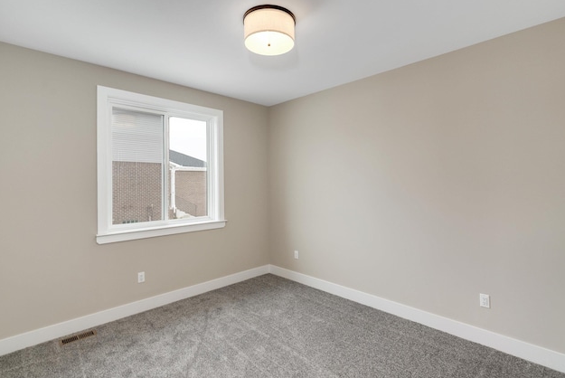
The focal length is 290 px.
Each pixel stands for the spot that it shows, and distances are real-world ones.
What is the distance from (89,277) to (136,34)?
2213 millimetres

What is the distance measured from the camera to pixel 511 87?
2.27 m

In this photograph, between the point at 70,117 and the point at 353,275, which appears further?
the point at 353,275

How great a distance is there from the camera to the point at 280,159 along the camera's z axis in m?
4.20

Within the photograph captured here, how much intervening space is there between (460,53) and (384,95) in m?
0.74

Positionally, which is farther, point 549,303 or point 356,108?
point 356,108

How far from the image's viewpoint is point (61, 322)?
260 centimetres

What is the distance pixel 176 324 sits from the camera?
9.16 feet

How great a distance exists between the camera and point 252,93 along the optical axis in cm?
372

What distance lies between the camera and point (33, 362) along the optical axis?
2219mm

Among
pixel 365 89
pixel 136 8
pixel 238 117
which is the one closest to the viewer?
pixel 136 8

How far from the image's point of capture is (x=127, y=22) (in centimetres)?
207

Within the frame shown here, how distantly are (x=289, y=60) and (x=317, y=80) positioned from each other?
63 cm

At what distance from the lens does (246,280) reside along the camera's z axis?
402 centimetres

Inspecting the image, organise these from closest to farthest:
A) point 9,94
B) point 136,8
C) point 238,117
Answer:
point 136,8, point 9,94, point 238,117

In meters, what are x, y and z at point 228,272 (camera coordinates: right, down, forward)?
(-0.73, 1.13, 3.88)

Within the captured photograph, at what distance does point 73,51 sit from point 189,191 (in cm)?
180

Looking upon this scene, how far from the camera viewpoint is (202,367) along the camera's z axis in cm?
214

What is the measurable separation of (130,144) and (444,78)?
3201 millimetres

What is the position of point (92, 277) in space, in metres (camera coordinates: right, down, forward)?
(-1.82, 0.85, 2.78)

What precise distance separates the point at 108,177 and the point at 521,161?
3.64 meters

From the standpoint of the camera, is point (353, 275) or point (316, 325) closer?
point (316, 325)

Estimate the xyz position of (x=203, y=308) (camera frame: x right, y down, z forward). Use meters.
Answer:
(-0.85, 1.30, 3.13)
